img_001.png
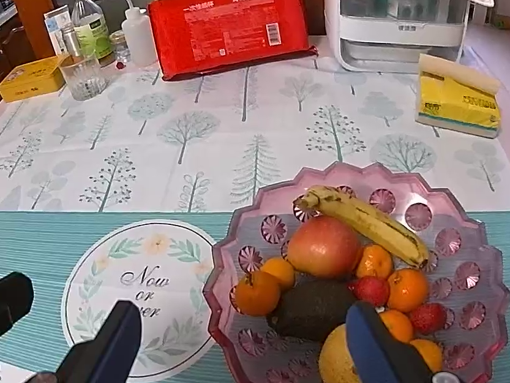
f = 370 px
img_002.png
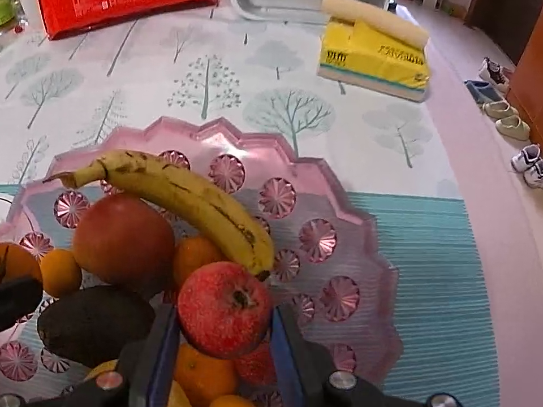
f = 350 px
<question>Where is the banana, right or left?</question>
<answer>left</answer>
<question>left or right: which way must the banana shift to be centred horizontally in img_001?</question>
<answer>left</answer>
